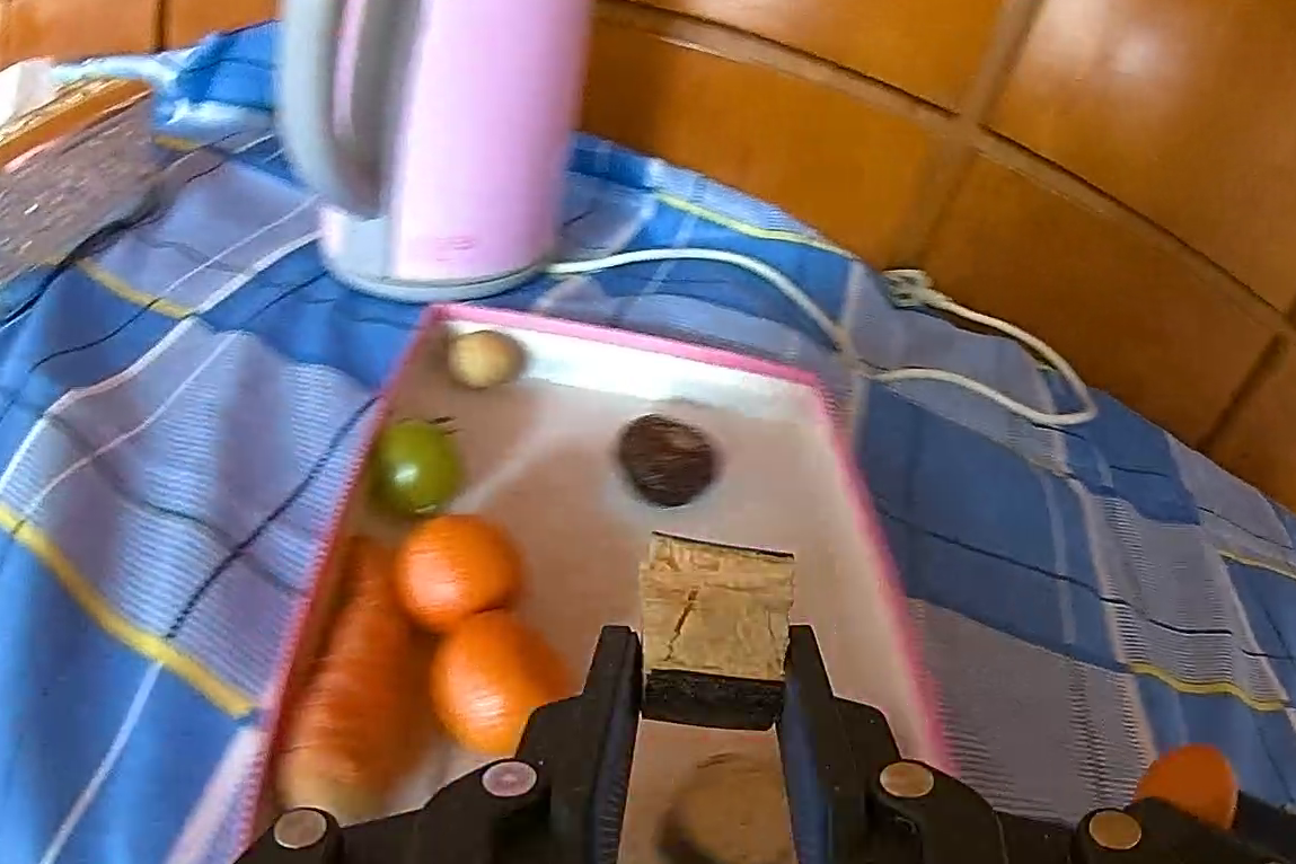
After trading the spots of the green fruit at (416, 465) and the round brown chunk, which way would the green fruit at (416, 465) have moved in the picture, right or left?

Right

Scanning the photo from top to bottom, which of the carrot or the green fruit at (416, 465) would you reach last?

The carrot

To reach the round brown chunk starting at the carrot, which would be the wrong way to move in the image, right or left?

Left

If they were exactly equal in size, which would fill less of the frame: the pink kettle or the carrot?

The pink kettle

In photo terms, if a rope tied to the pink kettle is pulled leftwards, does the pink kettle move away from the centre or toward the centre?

Away from the centre

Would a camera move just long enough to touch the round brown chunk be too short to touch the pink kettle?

Yes

